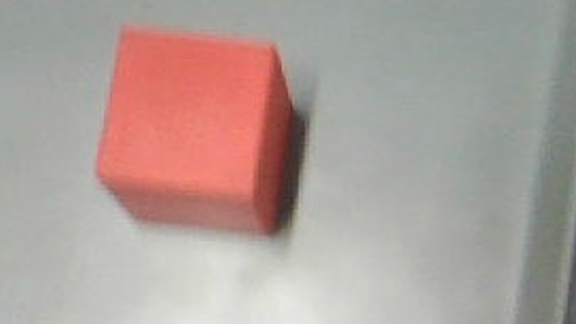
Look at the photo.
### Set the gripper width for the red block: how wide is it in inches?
1.6

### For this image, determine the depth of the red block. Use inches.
8.7

